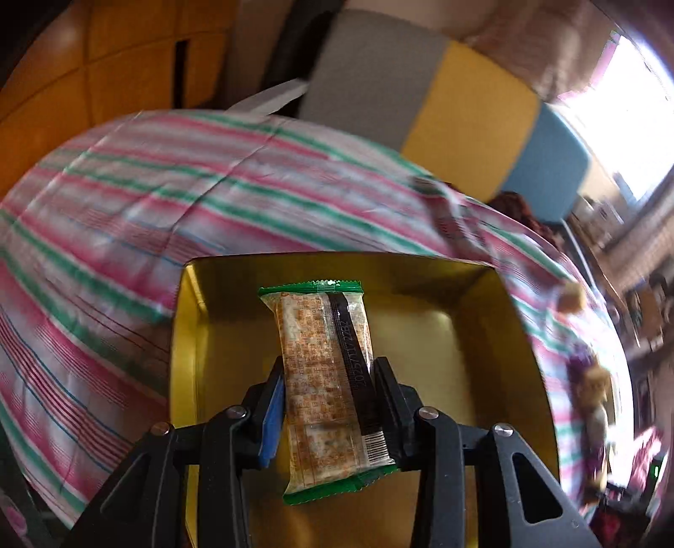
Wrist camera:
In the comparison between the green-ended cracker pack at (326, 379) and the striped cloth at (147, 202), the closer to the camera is the green-ended cracker pack.
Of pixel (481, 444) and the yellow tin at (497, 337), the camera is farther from the yellow tin at (497, 337).
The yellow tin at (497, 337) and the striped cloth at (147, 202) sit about 0.398 m from each other.
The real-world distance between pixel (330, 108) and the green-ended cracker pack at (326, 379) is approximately 0.874 m.
